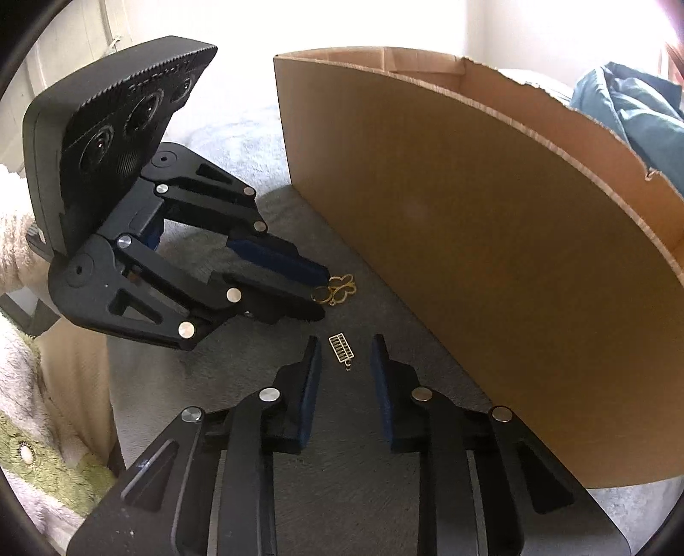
What's the distance from my viewpoint to pixel column 376, row 238?
A: 12.8 cm
B: 21.8 cm
Answer:
A
Which is nearer in depth, pixel column 185, row 226 or pixel column 238, row 231?
A: pixel column 185, row 226
B: pixel column 238, row 231
Answer:
B
Straight-line distance, pixel column 479, row 413 to pixel column 238, row 231?
A: 13.6 cm
B: 8.7 cm
C: 3.6 cm
D: 5.6 cm
Answer:
A
Report the depth value at pixel column 479, row 413.
A: 6.7 cm
B: 14.7 cm
C: 32.2 cm
Answer:
A
Determine whether pixel column 451, row 348 is positioned farther from the camera than pixel column 284, row 483.
A: Yes
B: No
Answer:
A
How distant is pixel column 376, row 238 from pixel column 185, row 226?
A: 10.2 cm
B: 6.5 cm
C: 15.9 cm
Answer:
C
Along the viewing direction, how far away is pixel column 278, row 192?
A: 20.0 cm
B: 12.9 cm
C: 8.4 cm
Answer:
A
I'm wondering how far pixel column 284, row 483 is from pixel column 451, row 348.
A: 10.0 cm
B: 16.9 cm
Answer:
A
